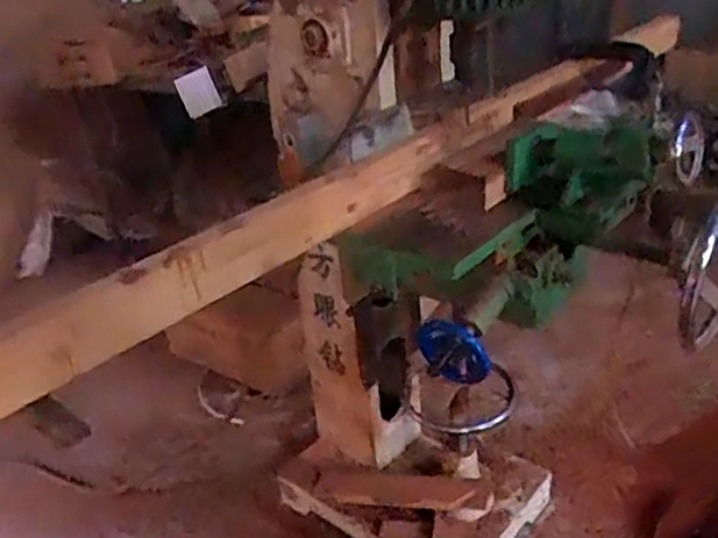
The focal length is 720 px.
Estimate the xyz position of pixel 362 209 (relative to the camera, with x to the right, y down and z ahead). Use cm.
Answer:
(0.5, -8.3, 101.4)

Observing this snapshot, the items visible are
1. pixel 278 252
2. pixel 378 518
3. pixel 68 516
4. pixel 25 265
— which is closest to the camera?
pixel 278 252

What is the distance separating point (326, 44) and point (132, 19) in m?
1.301

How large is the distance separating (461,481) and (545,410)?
501mm

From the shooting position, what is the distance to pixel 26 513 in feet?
5.447

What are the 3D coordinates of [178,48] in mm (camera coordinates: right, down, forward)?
(-593, -726, 2400)

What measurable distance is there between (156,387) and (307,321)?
64.5 cm

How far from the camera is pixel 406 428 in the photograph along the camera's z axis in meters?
1.553

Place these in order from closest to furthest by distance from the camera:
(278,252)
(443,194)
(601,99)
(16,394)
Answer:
(16,394) → (278,252) → (443,194) → (601,99)

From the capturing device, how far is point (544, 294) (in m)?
1.108

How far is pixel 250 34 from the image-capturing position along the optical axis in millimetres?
2047

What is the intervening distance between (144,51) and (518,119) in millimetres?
1518

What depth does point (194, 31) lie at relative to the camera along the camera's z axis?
8.282 feet

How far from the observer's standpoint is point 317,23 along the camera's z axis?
1072mm

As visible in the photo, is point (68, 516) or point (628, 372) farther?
point (628, 372)

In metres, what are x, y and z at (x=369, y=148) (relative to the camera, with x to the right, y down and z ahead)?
(0.019, -0.213, 1.281)

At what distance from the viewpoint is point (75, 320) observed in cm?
73.9

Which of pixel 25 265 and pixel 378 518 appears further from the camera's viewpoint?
pixel 25 265

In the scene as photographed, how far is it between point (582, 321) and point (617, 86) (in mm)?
735

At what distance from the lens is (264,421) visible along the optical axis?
207.0 centimetres

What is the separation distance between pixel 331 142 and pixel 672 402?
1.130 m

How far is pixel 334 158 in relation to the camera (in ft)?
4.133

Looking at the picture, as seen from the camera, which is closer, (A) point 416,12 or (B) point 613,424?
(A) point 416,12
